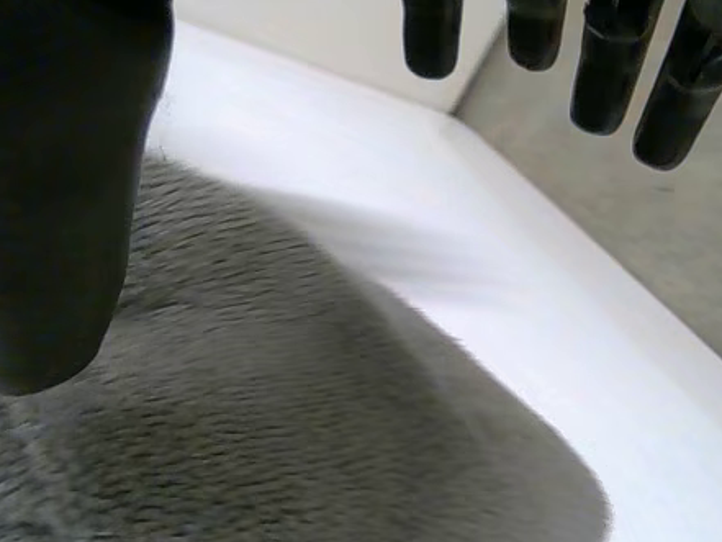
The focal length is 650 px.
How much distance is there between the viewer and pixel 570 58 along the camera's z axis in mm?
844

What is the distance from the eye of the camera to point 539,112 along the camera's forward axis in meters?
0.88

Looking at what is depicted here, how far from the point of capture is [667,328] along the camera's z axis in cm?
65.5

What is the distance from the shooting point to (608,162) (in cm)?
78.6

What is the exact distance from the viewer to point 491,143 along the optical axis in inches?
36.82

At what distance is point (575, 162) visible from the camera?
2.698 ft

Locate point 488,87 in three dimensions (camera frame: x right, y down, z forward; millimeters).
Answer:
(189, -269, 951)

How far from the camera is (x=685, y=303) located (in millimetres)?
691

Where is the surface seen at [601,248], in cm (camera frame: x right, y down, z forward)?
(29.3, -2.8, 76.9)

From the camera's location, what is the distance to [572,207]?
32.23 inches

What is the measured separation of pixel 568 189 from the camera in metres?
0.83

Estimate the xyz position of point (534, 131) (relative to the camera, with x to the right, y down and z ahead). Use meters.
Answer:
(0.239, -0.191, 0.880)
